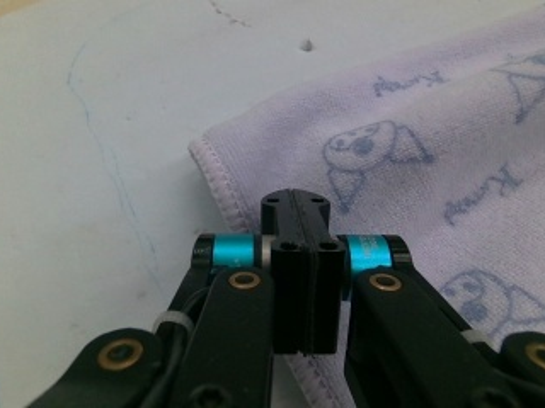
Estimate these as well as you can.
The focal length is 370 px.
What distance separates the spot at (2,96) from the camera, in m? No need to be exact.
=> around 0.15 m
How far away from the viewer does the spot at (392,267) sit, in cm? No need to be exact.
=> around 8 cm
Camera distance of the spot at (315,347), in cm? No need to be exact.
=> around 8 cm
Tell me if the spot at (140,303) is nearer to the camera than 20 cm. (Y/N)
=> Y
